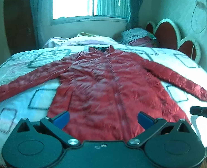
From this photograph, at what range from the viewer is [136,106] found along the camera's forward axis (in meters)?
0.308

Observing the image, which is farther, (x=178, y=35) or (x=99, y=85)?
(x=178, y=35)

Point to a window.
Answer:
(84, 4)

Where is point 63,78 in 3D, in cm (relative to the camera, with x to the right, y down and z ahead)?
(-17.0, -2.7, 42.4)

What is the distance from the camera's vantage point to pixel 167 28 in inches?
48.49

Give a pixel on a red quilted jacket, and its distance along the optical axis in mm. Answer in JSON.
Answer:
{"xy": [106, 81], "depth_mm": 404}

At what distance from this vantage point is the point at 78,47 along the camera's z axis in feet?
2.427

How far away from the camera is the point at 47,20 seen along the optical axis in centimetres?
154.7

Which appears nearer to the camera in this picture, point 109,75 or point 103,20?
point 109,75

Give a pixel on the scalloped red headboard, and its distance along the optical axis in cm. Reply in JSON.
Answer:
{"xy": [168, 31], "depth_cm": 123.5}

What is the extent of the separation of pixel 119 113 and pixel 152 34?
1.804 meters

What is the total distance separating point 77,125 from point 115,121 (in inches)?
4.00

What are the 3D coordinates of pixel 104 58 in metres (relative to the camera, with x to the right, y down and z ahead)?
(0.002, -0.144, 0.570)

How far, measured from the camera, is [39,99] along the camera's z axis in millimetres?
330

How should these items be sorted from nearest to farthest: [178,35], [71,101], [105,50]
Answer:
[71,101]
[105,50]
[178,35]

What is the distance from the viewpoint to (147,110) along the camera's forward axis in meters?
0.295

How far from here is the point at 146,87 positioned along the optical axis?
1.281ft

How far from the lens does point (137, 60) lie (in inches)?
23.09

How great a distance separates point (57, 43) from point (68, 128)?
45.10 inches

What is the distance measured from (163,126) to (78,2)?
2.272 m
